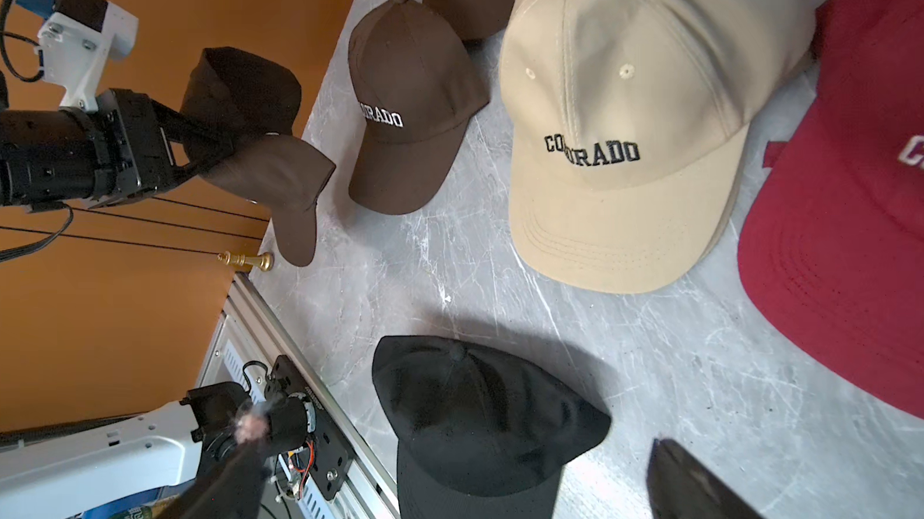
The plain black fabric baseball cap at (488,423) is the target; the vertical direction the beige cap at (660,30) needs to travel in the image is down.
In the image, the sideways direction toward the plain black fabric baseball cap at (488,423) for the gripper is right.
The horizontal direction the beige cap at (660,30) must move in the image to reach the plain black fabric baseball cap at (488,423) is left.
